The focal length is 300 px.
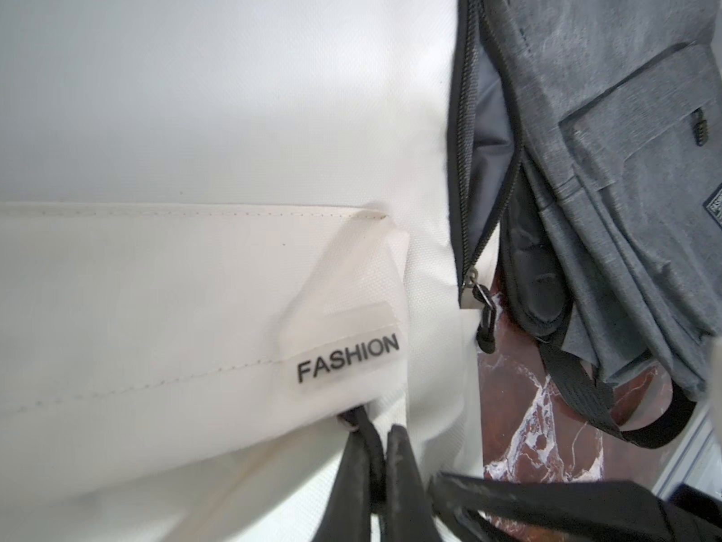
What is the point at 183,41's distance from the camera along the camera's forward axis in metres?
0.085

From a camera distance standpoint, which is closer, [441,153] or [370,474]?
[370,474]

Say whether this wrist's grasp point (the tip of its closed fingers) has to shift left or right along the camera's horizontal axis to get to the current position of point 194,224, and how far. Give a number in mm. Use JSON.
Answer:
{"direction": "left", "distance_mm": 53}

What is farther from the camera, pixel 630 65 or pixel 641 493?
pixel 630 65

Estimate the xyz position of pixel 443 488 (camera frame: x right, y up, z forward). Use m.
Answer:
(0.034, -0.084, 0.124)

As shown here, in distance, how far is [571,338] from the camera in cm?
21.9

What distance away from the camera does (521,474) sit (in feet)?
0.732

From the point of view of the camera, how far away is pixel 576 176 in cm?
19.2

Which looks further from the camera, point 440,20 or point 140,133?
point 440,20

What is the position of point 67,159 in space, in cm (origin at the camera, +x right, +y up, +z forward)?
(-7.1, 2.6, 7.8)

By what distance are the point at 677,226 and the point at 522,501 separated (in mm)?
277

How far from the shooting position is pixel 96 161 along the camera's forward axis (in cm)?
8.0

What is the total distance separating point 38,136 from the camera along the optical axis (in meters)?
0.077

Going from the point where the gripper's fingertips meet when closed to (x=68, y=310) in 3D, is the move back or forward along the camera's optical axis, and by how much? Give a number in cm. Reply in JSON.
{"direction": "back", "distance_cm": 1.7}

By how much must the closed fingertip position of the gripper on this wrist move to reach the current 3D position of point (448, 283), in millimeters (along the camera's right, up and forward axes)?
(32, 45, 35)

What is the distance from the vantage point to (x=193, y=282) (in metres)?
0.088

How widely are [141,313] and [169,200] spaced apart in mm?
29

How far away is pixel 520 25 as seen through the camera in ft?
0.549

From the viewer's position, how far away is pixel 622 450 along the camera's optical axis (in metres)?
0.284

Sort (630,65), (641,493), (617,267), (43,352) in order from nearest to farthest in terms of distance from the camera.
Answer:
1. (43,352)
2. (641,493)
3. (617,267)
4. (630,65)

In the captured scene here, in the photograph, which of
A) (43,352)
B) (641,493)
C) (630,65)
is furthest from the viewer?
(630,65)

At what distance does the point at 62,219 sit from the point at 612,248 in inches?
10.49

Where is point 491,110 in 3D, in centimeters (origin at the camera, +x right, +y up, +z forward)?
(5.9, 6.8, 13.4)

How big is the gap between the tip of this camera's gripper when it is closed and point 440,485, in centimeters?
5.2

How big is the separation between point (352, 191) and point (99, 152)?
68mm

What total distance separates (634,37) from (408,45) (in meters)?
0.266

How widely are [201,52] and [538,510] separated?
0.582 feet
